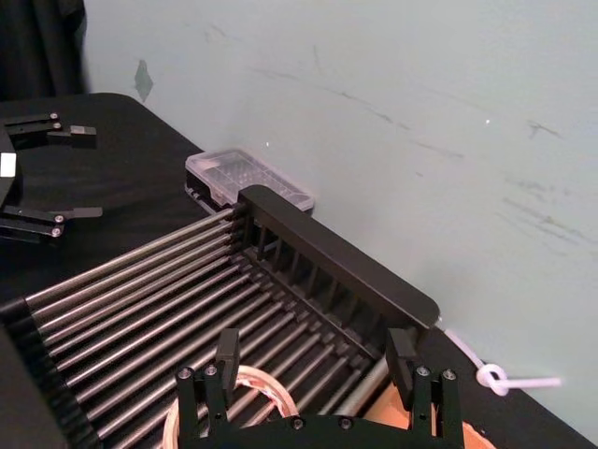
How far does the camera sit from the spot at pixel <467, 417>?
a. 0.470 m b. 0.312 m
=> b
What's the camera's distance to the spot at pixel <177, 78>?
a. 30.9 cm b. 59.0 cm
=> b
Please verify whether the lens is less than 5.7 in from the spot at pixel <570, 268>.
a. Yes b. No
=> b
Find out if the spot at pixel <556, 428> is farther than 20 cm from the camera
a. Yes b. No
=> a
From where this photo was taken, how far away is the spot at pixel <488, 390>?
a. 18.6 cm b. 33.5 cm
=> b
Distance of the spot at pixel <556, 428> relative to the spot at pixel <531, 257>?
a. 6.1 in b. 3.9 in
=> a
